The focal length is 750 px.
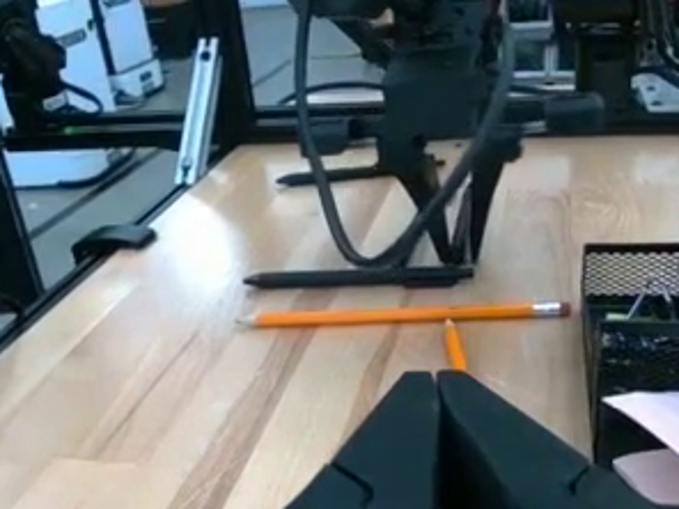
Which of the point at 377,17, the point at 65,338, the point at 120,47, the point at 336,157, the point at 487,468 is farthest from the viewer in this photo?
the point at 120,47

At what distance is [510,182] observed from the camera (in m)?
0.573

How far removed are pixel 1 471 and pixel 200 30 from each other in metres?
0.465

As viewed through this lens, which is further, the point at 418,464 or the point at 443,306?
the point at 443,306

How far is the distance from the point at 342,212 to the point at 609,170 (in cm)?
20.8

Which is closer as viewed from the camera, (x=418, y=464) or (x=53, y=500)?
(x=418, y=464)

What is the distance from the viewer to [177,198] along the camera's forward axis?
2.042 feet

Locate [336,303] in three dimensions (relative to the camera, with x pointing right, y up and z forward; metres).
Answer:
(-0.002, -0.029, 0.437)

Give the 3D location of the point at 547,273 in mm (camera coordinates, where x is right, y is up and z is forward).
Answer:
(123, -12, 439)

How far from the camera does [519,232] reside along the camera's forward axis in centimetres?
49.3

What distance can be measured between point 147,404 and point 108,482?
5.4 centimetres

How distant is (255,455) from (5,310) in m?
0.228

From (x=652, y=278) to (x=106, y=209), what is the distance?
257.9cm

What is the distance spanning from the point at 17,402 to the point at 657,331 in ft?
1.012

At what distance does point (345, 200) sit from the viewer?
57.6 centimetres

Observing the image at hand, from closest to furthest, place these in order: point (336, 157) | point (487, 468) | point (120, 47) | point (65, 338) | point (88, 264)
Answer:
point (487, 468) < point (65, 338) < point (88, 264) < point (336, 157) < point (120, 47)

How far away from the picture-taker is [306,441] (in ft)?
1.083

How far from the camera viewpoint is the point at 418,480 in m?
0.071

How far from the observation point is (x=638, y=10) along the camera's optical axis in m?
0.610

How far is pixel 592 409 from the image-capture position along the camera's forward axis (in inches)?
12.84

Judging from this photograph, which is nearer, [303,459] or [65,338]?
[303,459]

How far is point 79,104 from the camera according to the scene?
0.813 m

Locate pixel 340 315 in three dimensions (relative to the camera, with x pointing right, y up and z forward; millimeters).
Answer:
(1, -34, 420)
